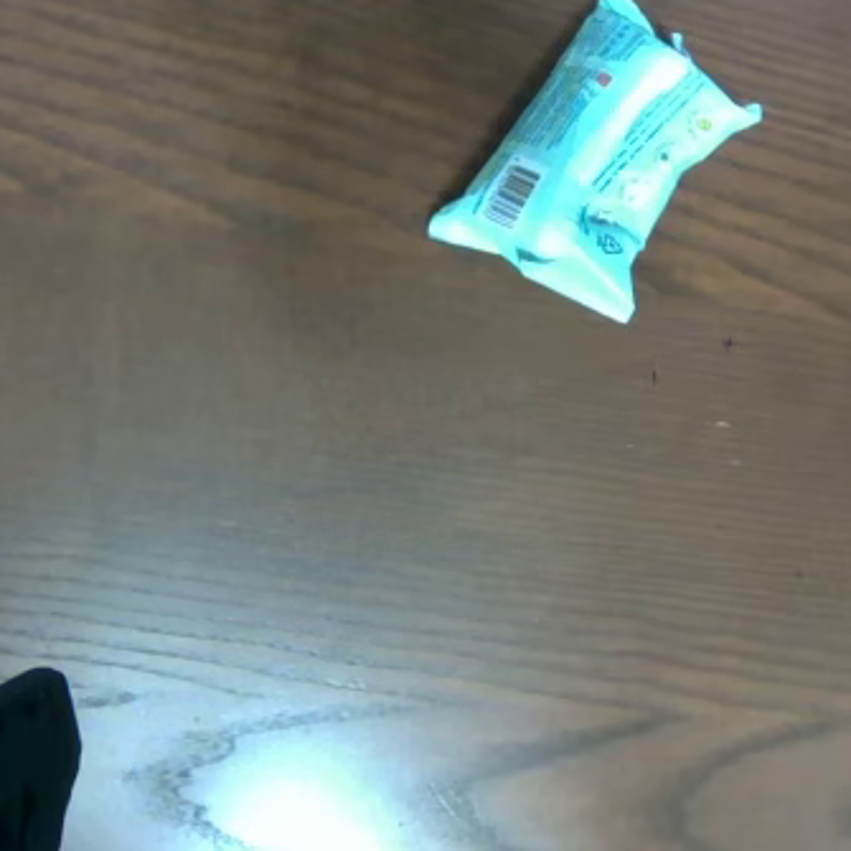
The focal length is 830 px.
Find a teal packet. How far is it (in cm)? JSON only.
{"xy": [628, 118], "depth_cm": 31.8}
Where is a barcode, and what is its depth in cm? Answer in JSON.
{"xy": [522, 179], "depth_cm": 30.8}
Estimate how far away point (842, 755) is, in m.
0.373
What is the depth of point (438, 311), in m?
0.336
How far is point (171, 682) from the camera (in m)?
0.313
